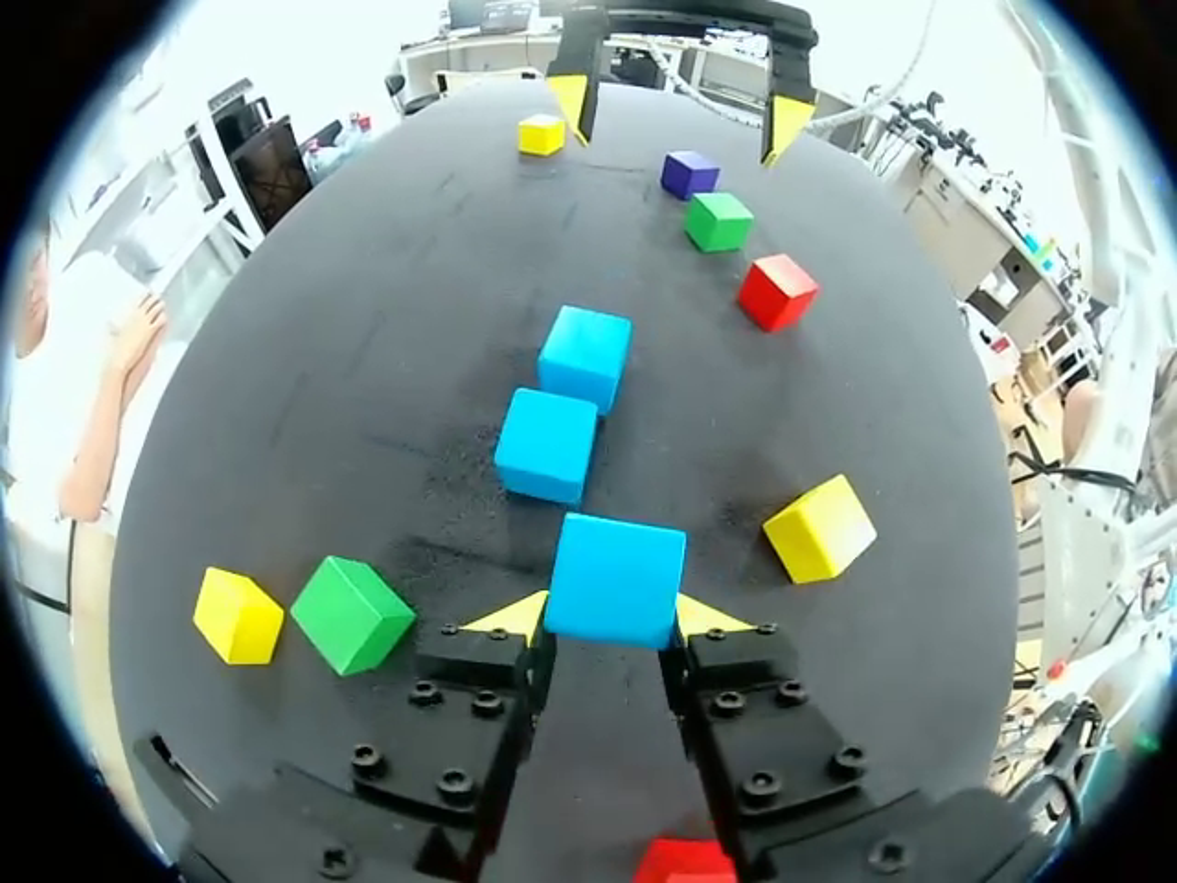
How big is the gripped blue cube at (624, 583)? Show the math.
Physical size ~ 3.0 cm
Opposite edges: (553, 572), (677, 592)
Size in the image = sqrt((677 - 553)**2 + (592 - 572)**2) = 126 px
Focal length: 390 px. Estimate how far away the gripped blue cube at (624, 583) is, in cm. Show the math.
Depth = focal length * physical size / size in the image = 390 * 3.0 / 126 = 9.3 cm
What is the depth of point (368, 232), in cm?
21.3
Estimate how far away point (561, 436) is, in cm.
13.0
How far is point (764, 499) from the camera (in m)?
0.16
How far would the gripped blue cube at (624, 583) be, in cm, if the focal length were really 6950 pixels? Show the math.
Depth = focal length * physical size / size in the image = 6950 * 3.0 / 126 = 165.5 cm
